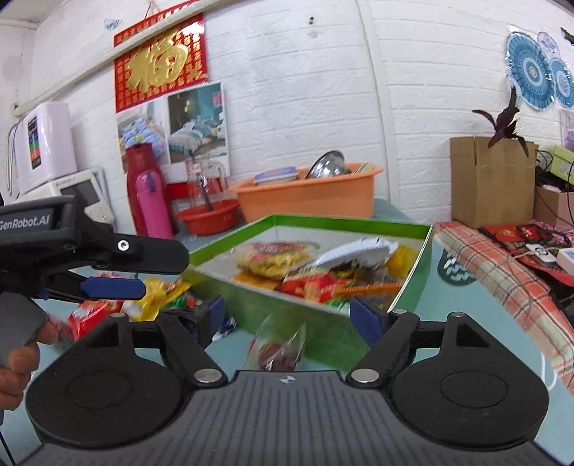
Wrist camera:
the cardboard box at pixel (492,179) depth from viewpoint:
53.5 cm.
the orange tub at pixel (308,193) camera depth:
48.7 cm.
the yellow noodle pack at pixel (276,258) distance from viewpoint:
30.0 cm.
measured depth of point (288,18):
58.1 cm.
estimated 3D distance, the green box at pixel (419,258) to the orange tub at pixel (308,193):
28.4 cm.
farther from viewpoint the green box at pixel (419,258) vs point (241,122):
Point (241,122).
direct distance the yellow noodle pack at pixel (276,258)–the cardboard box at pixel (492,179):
61.0 cm.
